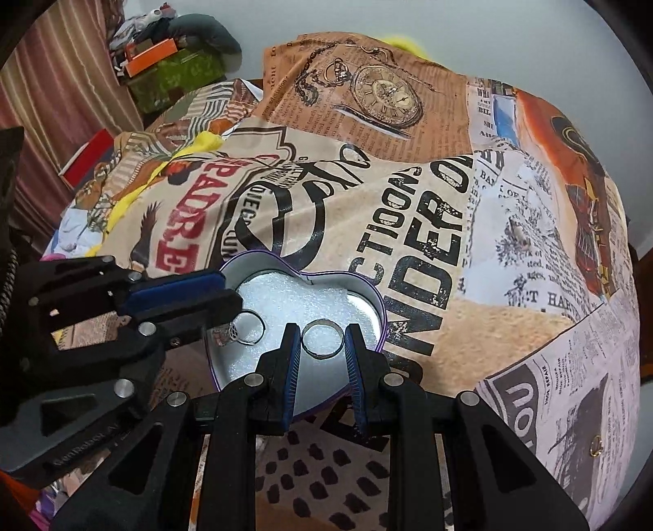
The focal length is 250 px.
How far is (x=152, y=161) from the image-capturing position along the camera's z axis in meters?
0.546

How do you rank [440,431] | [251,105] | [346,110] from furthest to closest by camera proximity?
[251,105]
[346,110]
[440,431]

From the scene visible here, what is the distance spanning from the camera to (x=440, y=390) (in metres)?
0.113

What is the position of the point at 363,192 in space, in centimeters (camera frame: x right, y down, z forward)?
(3.4, -5.9, 18.3)

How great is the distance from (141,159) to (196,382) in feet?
2.322

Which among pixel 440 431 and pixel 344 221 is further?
pixel 344 221

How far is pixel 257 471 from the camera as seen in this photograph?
104mm

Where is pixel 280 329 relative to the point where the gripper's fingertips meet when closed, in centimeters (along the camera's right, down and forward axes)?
(-2.2, -0.3, 0.8)

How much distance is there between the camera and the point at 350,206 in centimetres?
18.1

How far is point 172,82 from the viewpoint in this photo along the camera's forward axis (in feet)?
2.875

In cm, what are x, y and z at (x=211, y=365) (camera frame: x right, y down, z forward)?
(-5.7, 5.1, 11.9)

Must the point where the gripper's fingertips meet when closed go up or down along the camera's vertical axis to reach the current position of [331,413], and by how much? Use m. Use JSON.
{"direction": "down", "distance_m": 0.046}

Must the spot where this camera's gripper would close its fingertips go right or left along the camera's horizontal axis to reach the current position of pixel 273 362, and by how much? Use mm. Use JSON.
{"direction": "left", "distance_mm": 18}

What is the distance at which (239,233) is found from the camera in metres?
0.183

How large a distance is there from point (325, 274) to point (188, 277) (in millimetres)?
74

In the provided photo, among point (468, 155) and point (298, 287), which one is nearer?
point (298, 287)

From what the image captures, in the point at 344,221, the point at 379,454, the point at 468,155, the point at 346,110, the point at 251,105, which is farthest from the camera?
the point at 251,105

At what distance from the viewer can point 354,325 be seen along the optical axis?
0.115 metres

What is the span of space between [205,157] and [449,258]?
0.874 ft

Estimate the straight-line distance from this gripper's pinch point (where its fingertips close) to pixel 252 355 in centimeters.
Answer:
3.9

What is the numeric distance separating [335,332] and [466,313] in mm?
87

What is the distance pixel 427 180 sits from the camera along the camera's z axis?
0.613 ft

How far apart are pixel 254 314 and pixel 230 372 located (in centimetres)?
3.6

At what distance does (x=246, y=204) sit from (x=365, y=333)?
0.135 m

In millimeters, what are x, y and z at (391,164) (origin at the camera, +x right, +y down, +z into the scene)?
(89, -129, 281)

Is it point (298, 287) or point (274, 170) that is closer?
point (298, 287)

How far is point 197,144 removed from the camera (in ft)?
1.206
